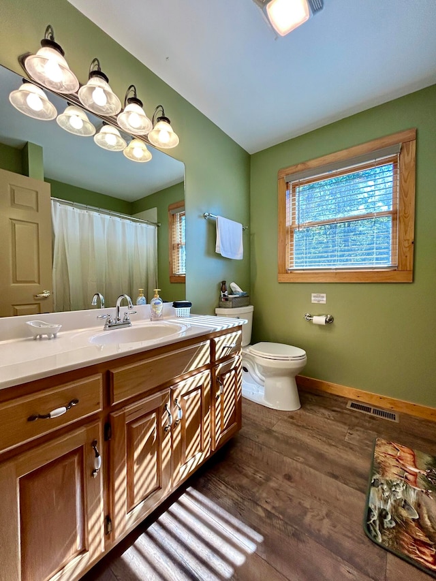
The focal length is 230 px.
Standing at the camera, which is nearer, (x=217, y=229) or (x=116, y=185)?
(x=116, y=185)

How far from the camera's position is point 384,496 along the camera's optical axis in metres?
1.13

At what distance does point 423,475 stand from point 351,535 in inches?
24.2

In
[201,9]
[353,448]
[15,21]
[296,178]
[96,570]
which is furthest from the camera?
[296,178]

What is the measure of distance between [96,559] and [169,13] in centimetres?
248

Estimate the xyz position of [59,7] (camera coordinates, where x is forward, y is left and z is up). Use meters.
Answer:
(1.15, 0.79, 1.42)

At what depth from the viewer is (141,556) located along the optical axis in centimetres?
89

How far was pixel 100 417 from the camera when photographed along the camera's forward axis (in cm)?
78

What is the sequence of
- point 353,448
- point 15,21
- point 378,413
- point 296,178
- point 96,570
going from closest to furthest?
point 96,570 < point 15,21 < point 353,448 < point 378,413 < point 296,178

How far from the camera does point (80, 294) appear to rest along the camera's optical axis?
49.3 inches

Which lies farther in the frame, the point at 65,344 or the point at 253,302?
the point at 253,302

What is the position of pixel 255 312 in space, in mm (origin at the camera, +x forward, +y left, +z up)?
(2594, -426, -246)

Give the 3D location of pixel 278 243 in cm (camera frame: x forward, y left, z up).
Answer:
(240, -64, 49)

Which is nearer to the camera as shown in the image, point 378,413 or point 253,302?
point 378,413

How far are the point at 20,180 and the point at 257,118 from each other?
190cm

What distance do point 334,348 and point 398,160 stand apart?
1.64 metres

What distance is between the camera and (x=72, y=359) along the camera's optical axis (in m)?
0.72

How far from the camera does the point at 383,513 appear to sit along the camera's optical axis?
41.1 inches

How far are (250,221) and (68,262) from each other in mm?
1912

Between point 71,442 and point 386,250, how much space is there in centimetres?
234

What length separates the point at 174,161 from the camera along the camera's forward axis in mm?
1730

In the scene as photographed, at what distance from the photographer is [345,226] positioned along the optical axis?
2.06m

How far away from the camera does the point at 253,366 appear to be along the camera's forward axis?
2070 millimetres
